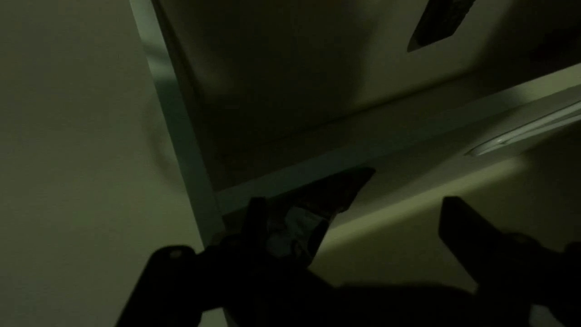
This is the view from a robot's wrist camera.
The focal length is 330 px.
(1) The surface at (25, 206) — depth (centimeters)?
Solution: 49.7
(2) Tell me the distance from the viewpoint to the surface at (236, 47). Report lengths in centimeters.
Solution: 34.2
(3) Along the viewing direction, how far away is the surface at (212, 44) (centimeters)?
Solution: 32.4
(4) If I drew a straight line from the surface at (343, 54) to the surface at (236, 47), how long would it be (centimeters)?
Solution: 15.4
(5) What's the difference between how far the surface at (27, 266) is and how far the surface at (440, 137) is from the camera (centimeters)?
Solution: 29.8
